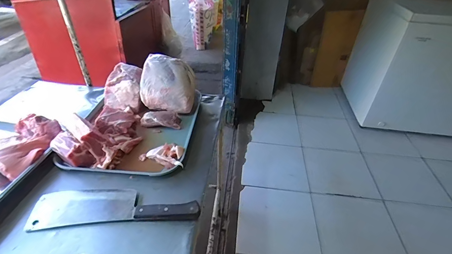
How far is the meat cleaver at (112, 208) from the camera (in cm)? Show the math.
Edge pixels: (30, 214), (197, 201)
Real size ≈ 37.2 cm
Size in the image = √((197 − 30)² + (214 − 201)²) = 168 px
Focal length ≈ 260 px
Distance from the camera = focal length × real size / size in the image = 260 × 37.2 / 168 = 57.6 cm
